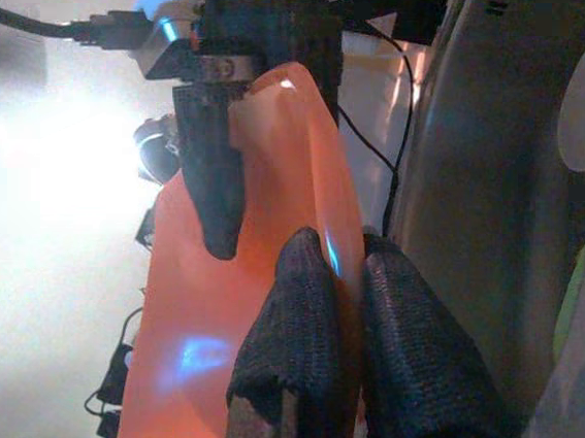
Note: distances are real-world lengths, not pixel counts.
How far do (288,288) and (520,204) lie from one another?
51.6 centimetres

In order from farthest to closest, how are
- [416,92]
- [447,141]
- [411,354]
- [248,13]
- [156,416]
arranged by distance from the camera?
[416,92]
[447,141]
[156,416]
[248,13]
[411,354]

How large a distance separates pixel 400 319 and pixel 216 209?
0.125 metres

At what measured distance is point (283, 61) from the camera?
15.0 cm

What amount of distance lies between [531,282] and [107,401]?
22.74 inches

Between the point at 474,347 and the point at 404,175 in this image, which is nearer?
the point at 474,347

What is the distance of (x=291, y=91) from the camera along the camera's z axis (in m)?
0.122

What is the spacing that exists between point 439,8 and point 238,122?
20.28 inches

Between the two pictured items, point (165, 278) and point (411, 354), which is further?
point (165, 278)

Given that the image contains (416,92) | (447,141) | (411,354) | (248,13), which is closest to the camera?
(411,354)

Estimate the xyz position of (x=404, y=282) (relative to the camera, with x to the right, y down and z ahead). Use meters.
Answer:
(0.019, 0.011, 0.070)

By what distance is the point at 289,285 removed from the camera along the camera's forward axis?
73 mm

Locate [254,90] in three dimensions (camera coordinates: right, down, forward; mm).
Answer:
(-13, -44, 143)

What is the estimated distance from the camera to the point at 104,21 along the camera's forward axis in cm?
16.8

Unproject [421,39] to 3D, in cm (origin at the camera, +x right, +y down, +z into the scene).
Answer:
(19.0, -26.4, 60.1)

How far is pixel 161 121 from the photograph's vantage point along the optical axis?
0.388 m

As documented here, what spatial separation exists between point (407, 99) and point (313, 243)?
68.8 centimetres

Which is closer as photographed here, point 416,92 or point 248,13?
point 248,13

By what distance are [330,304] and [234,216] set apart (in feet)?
0.376

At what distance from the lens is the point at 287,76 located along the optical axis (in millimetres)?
123

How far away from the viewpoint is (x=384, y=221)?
2.051ft

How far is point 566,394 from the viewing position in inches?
5.45

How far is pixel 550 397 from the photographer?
148 mm
